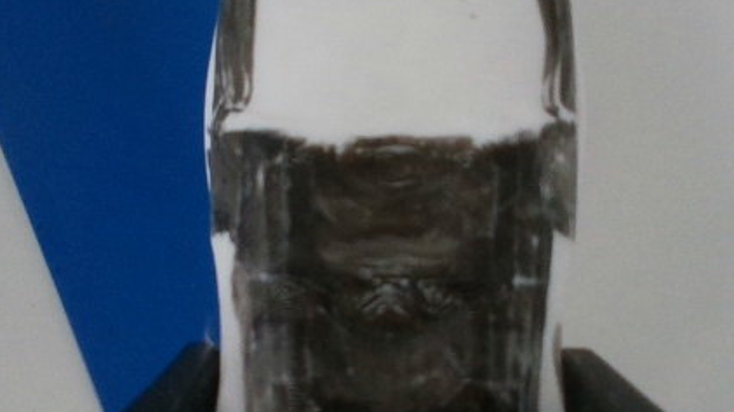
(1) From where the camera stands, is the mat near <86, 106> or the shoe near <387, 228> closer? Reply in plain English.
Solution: I'd say the shoe.
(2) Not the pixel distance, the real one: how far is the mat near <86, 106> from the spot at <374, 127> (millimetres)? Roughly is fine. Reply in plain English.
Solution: I get 119 mm.
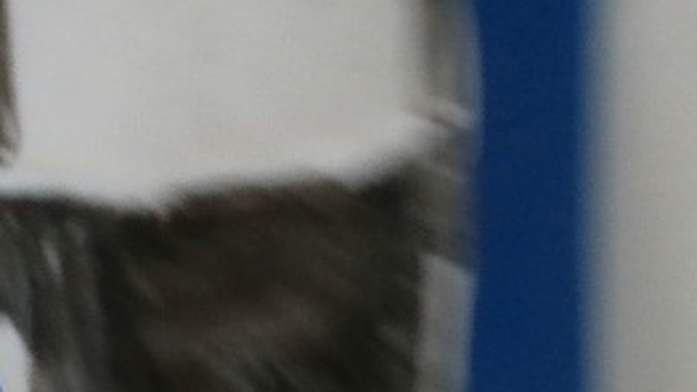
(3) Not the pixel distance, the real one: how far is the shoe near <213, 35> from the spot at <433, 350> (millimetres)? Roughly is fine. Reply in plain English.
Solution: I get 62 mm.
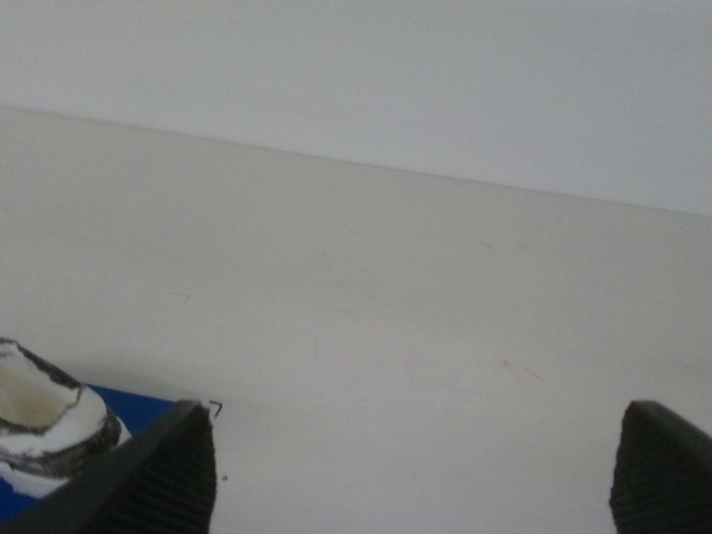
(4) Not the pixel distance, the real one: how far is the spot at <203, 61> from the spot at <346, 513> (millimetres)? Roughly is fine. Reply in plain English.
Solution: I get 421 mm.
